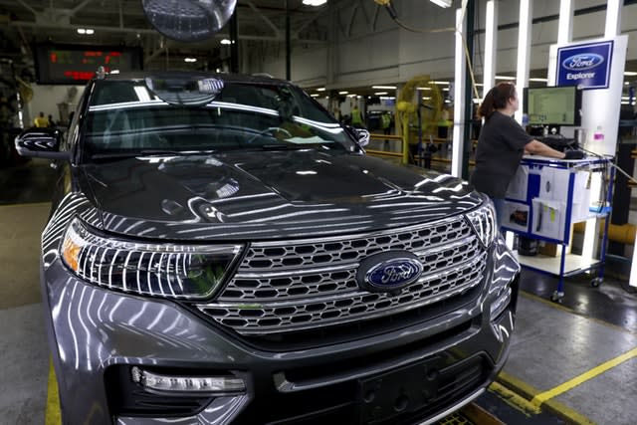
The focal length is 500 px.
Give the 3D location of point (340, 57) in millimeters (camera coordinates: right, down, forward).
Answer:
(872, -6046, 19547)

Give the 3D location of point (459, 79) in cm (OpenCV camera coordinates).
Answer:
(145, -138, 518)

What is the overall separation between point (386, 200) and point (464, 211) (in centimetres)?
29

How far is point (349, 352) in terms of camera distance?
1.40m

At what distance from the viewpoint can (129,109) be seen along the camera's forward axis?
2.48 meters

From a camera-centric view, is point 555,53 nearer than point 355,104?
Yes

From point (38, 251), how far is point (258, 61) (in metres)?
21.8

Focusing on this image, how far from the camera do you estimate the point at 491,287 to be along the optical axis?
1768 mm

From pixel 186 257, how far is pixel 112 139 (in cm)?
126

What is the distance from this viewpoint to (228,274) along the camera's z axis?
4.34ft

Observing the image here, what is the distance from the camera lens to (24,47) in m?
23.3

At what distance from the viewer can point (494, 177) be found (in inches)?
151

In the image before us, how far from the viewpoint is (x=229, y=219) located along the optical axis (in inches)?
55.1

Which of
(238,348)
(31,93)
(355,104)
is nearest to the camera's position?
(238,348)

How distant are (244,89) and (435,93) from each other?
8.75 metres

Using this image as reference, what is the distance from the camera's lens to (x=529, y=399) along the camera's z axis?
240cm

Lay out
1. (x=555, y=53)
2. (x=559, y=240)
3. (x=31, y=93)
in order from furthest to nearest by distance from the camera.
(x=31, y=93) > (x=555, y=53) > (x=559, y=240)

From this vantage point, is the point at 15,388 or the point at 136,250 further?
the point at 15,388

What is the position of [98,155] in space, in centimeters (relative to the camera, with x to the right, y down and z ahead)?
(-98, -25, 222)

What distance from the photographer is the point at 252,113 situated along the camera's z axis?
2701 mm

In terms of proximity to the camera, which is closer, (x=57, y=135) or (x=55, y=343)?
(x=55, y=343)

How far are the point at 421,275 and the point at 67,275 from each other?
105cm

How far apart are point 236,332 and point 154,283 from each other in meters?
0.26
